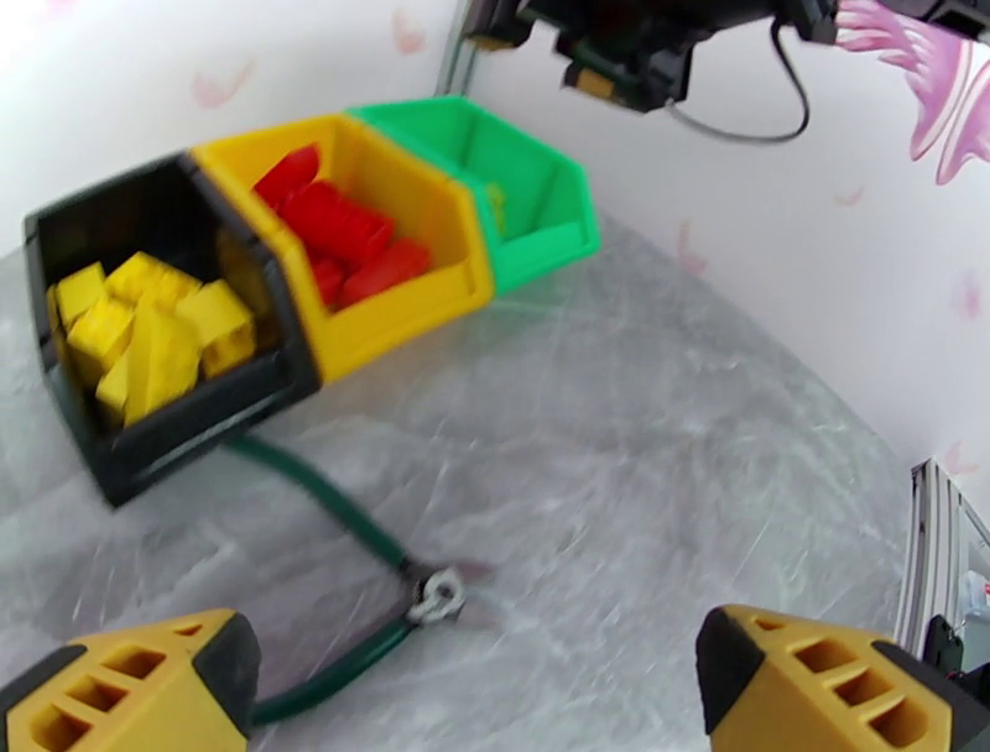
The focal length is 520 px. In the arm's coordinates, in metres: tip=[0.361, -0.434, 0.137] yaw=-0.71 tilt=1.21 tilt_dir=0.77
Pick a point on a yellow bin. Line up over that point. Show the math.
Yellow bin: pixel (407, 304)
Where the gripper would land: (410, 703)
Offset right in the image ~ -0.020 m
Offset up in the image ~ 0.187 m
Image right, in the arm's axes = (cos(yaw), sin(yaw)) = (cos(-0.71), sin(-0.71)) = (0.758, -0.652)
Image up, in the arm's axes = (-sin(yaw), cos(yaw)) = (0.652, 0.758)
Move = offset right * image right + offset up * image up = -0.020 * (0.758, -0.652) + 0.187 * (0.652, 0.758) = (0.107, 0.155) m
New position = tip + move = (0.361, -0.434) + (0.107, 0.155) = (0.468, -0.279) m
Distance to move = sqrt(0.107**2 + 0.155**2) = 0.188 m
Lined up before moving (within 0.02 m)? 0.188 >= 0.02, so no
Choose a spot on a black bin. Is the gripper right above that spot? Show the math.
Black bin: pixel (187, 422)
Where the gripper would land: (410, 703)
Offset right in the image ~ -0.110 m
Offset up in the image ~ 0.096 m
Image right, in the arm's axes = (cos(yaw), sin(yaw)) = (cos(-0.71), sin(-0.71)) = (0.758, -0.652)
Image up, in the arm's axes = (-sin(yaw), cos(yaw)) = (0.652, 0.758)
Move = offset right * image right + offset up * image up = -0.110 * (0.758, -0.652) + 0.096 * (0.652, 0.758) = (-0.021, 0.144) m
New position = tip + move = (0.361, -0.434) + (-0.021, 0.144) = (0.340, -0.290) m
Distance to move = sqrt((-0.021)**2 + 0.144**2) = 0.146 m
Lined up (within 0.02 m)? 0.146 >= 0.02, so no
